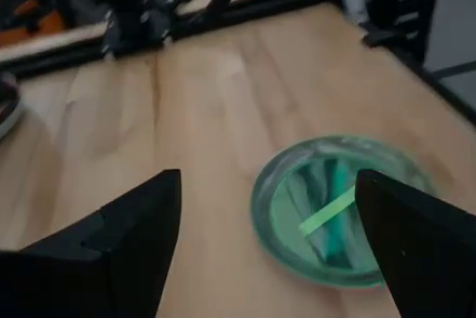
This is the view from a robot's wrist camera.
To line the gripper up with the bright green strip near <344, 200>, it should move 0.083 m right and 0.122 m down.
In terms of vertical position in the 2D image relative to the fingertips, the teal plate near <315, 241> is further down.
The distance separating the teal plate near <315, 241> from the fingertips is 0.213 m.
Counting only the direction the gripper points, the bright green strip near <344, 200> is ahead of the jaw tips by 0.189 m.
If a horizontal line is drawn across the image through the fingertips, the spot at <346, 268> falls below it.
